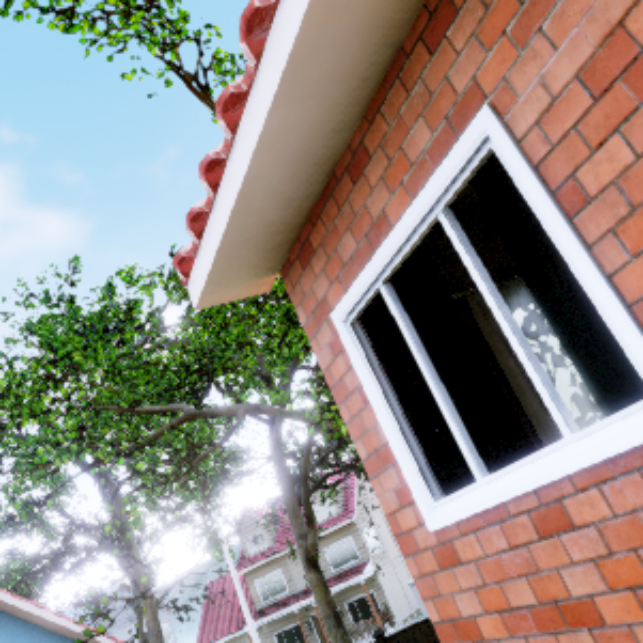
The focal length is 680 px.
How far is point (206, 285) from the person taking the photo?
4.74 m

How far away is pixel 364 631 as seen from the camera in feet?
128

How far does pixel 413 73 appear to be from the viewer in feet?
10.4

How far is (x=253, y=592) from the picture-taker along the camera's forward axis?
43.7m

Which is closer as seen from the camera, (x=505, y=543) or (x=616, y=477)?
(x=616, y=477)

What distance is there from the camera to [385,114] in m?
3.43

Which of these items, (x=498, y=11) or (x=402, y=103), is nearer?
(x=498, y=11)

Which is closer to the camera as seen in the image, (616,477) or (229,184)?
(616,477)

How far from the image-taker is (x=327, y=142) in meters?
3.69

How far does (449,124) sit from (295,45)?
78 cm

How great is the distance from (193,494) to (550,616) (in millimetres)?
20835

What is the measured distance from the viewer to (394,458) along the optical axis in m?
4.27

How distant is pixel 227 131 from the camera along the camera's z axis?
143 inches

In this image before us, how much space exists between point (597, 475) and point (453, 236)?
1170 millimetres

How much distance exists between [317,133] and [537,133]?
131 cm

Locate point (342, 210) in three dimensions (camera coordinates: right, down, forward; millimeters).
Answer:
(118, -687, 4050)

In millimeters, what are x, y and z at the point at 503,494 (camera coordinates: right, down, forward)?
(841, 783, 3395)

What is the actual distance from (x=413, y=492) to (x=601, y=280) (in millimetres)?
1998

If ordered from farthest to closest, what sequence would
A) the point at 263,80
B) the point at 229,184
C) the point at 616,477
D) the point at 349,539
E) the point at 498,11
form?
the point at 349,539 → the point at 229,184 → the point at 263,80 → the point at 616,477 → the point at 498,11

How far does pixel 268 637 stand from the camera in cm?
4304

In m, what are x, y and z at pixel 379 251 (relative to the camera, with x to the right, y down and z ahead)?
(0.31, -0.41, 3.77)

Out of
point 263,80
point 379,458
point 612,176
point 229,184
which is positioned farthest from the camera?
point 379,458

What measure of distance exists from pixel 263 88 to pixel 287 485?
18.1m
